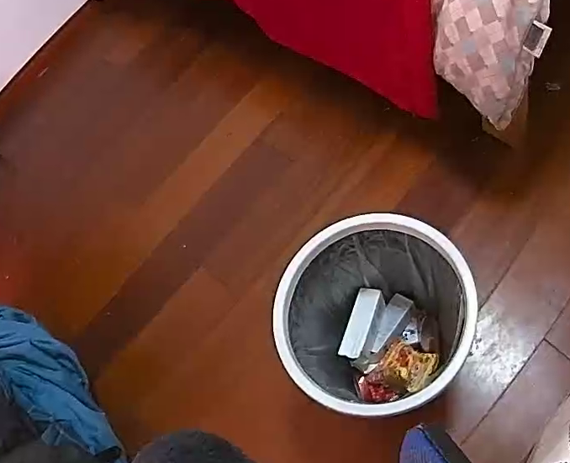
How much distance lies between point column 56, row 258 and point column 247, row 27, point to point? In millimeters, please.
806
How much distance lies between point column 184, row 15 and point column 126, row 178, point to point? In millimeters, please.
605
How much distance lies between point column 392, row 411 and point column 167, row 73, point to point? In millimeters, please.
1149
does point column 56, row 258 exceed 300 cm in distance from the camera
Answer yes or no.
No.
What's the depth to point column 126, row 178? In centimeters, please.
124.3
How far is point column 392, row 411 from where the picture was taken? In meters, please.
0.541
